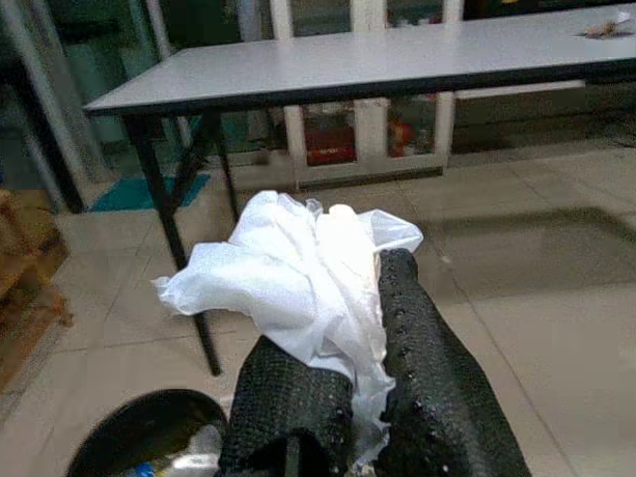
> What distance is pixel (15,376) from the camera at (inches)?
Approximately 43.5 in.
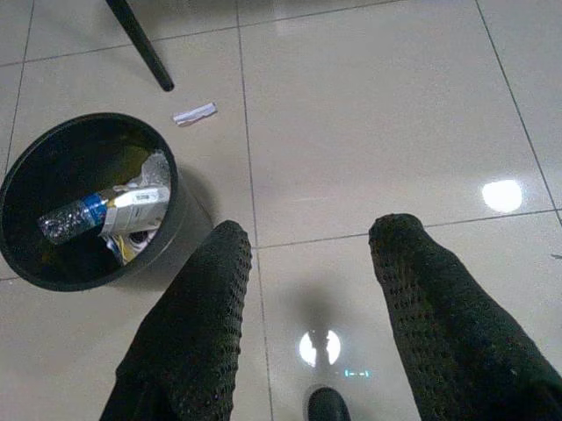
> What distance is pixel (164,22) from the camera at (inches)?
Approximately 34.1 in.
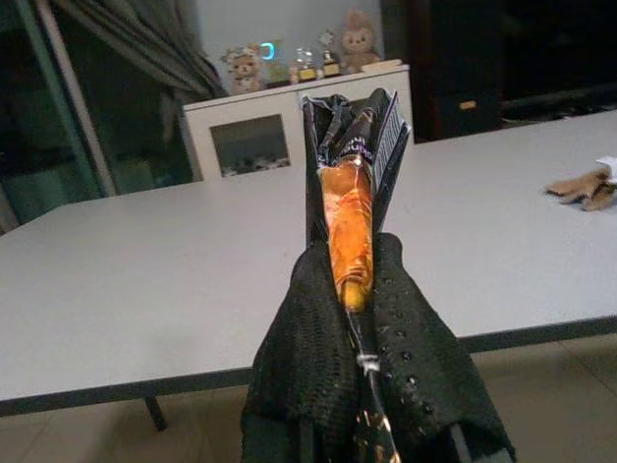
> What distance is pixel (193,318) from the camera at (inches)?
Approximately 15.5 in.
